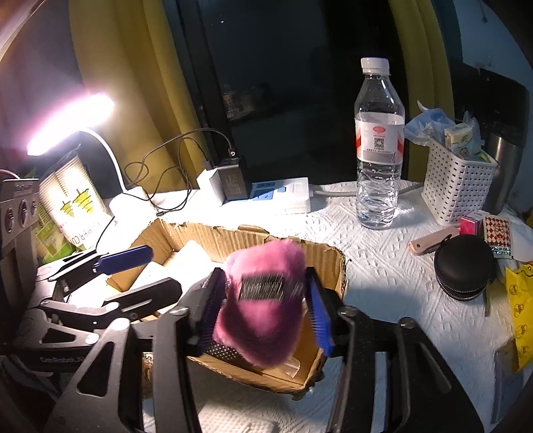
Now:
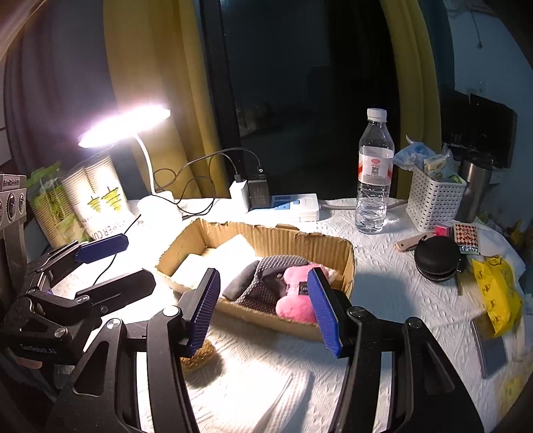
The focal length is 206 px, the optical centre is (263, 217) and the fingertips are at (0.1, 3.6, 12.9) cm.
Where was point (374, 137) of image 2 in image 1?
[374, 97]
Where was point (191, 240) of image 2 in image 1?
[152, 244]
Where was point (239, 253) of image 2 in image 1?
[195, 262]
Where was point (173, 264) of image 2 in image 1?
[132, 274]
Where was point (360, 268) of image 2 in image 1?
[360, 281]
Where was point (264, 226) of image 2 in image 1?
[225, 228]
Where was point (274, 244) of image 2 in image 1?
[240, 251]
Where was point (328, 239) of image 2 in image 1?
[310, 246]
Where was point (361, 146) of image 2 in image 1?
[357, 111]
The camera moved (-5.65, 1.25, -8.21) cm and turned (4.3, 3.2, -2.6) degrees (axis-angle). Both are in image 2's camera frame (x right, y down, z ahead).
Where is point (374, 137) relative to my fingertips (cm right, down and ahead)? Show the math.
Same point in image 1: (374, 97)
Lens distortion: significant, but it mostly cancels in the depth
With the camera's turn undone = (374, 97) rotated by (-4.3, -3.2, 2.6) degrees = (360, 124)
Shift in x = 360 - 374 = -14 px
Pixels from centre = 360 - 263 = 97 px
Depth = (focal length × move right - pixels from centre × move ahead) / shift = (206 × (-5.65) - 97 × (-8.21)) / (-14) = (-1163.9 - (-796.37)) / (-14) = -367.53 / (-14) = 26.3 cm
Right of the camera ≈ 16.9 cm
Down from the camera ≈ -12.3 cm
From the fingertips = (right, down, depth) - fingertips = (16.9, -12.3, 26.3) - (0.1, 3.6, 12.9) = (16.8, -15.9, 13.4) cm
Would the fingertips close on that exact spot? no
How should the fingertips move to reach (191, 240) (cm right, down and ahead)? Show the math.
Same point in image 1: (152, 244)
Lens distortion: too large to triangulate
Estimated depth ≈ 33.6 cm
Right of the camera ≈ -12.4 cm
Down from the camera ≈ 3.9 cm
From the fingertips = (right, down, depth) - fingertips = (-12.4, 3.9, 33.6) - (0.1, 3.6, 12.9) = (-12.5, 0.3, 20.7) cm
Would the fingertips close on that exact spot? no
